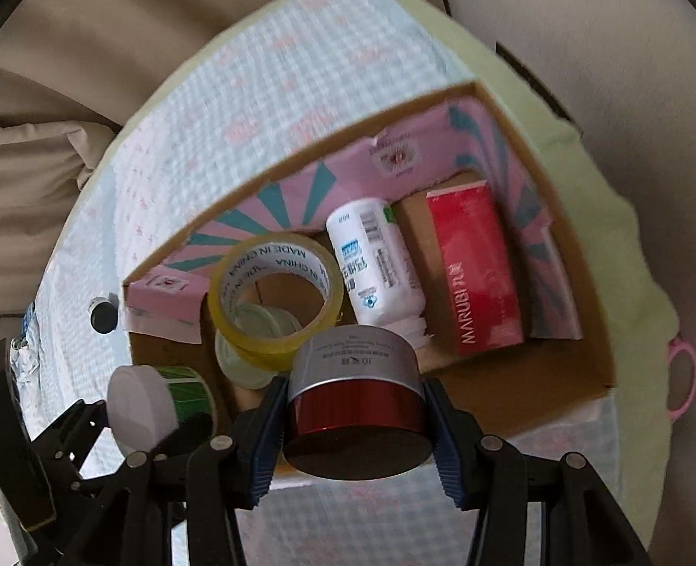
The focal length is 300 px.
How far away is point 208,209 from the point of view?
0.177m

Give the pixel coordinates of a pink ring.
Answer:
[685, 381]

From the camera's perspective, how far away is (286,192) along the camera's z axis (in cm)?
17.4

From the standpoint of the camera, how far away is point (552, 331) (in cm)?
13.6

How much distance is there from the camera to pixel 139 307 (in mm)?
217

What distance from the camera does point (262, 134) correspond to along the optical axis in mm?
295

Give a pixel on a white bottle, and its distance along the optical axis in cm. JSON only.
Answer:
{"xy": [378, 269], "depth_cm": 18.3}

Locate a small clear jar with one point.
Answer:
[246, 367]

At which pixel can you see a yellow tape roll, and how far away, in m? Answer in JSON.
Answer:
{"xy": [275, 298], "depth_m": 0.260}

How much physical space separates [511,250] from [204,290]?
0.264 metres

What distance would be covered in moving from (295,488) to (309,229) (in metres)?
0.243

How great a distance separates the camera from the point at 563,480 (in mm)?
49

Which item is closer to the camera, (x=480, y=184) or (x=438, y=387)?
(x=438, y=387)

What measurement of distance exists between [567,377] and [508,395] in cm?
3.3

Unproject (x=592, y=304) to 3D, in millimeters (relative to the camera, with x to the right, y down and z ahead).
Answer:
(104, 7, 95)

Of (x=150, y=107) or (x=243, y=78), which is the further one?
(x=150, y=107)

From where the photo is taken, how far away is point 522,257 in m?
0.163

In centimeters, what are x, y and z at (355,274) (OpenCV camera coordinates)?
(0.5, -0.5, 18.9)

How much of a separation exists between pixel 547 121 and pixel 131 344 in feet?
1.387

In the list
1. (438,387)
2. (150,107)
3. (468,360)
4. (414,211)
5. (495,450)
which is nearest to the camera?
(495,450)

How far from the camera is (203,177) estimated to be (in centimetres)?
32.6

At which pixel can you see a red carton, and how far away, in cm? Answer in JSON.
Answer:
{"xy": [475, 269], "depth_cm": 16.4}
